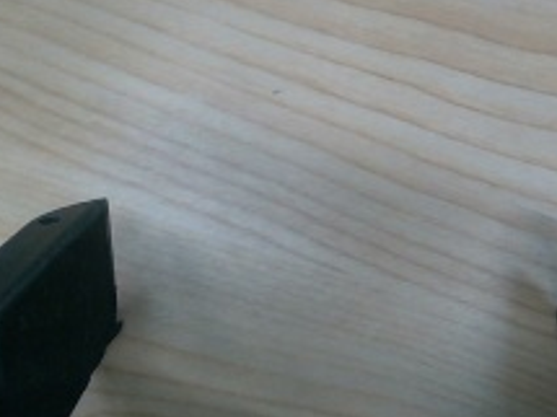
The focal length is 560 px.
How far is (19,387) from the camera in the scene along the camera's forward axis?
6.3 cm

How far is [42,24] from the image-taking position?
0.135 meters

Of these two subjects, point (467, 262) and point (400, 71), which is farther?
point (400, 71)

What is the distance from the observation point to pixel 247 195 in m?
0.113

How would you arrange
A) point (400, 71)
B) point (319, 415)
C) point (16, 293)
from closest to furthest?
point (16, 293), point (319, 415), point (400, 71)

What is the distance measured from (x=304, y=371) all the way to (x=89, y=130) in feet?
0.223

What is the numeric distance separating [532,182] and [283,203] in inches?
1.99

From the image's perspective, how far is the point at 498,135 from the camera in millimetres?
119

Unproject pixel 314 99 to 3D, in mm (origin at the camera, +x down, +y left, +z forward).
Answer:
(-24, -8, 124)

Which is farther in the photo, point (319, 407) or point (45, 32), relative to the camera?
point (45, 32)

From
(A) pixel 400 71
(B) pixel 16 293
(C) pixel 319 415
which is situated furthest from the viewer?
(A) pixel 400 71

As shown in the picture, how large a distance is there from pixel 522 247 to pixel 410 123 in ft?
0.112

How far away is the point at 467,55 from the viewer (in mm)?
129

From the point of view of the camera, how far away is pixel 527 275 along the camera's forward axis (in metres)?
0.104

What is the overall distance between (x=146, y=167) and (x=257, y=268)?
0.032 metres

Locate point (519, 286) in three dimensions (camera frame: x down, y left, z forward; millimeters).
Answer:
(14, -44, 103)

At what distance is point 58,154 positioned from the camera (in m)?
0.118

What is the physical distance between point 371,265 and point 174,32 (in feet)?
0.238

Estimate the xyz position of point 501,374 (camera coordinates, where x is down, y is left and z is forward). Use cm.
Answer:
(2.9, -3.8, 9.6)

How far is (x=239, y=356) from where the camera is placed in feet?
0.322

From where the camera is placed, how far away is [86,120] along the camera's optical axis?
122mm

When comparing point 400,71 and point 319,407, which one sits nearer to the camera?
point 319,407

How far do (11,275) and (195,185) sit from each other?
53 millimetres
